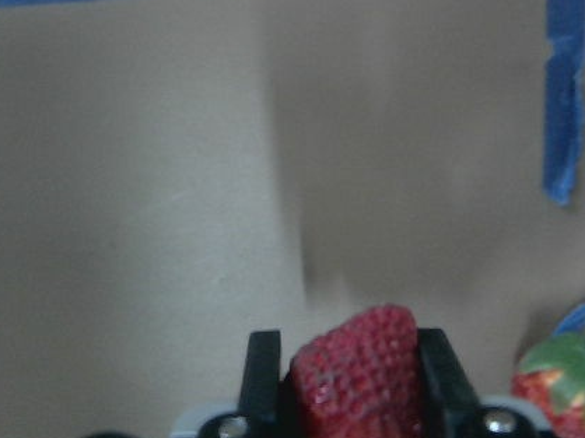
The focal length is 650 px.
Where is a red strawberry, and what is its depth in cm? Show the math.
Location: (356, 375)
Edges: (293, 389), (419, 387)
Span in pixels = sqrt((419 - 293)^2 + (389 - 387)^2) = 126 px
Real span: about 2.7 cm
Distance = focal length * real span / span in pixels = 650 * 2.7 / 126 = 13.9 cm
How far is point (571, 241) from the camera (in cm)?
16.9
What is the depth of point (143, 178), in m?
0.172
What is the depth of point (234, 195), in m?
0.171
